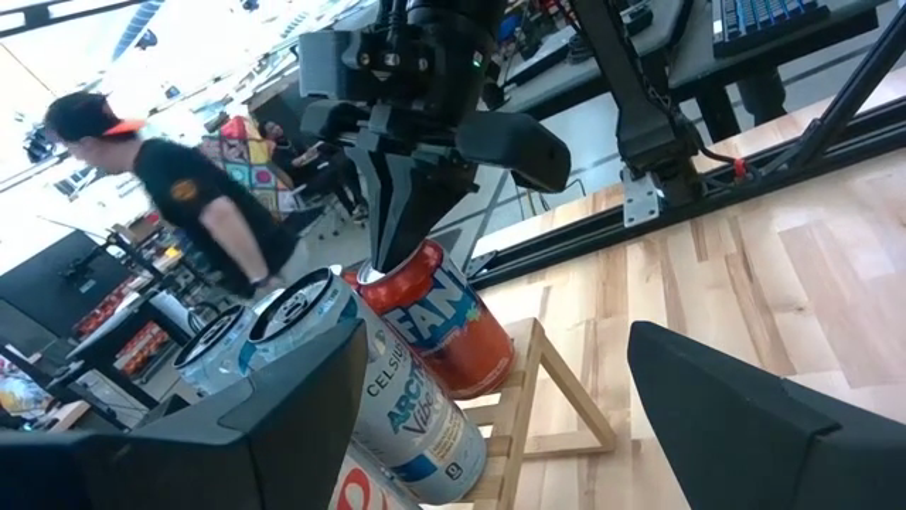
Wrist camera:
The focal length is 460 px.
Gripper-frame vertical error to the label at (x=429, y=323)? down by 0.086 m
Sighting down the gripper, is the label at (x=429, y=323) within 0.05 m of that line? no
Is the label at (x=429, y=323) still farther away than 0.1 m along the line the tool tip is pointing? yes
